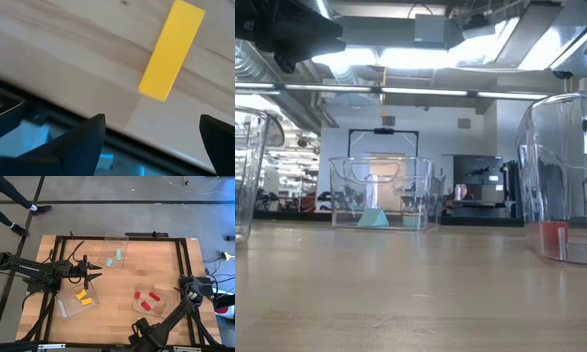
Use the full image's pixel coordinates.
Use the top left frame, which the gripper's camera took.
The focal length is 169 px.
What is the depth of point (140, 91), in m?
0.174
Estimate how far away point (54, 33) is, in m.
0.170
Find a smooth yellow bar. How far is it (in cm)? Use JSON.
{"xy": [173, 48], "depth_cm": 15.5}
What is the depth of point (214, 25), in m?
0.163
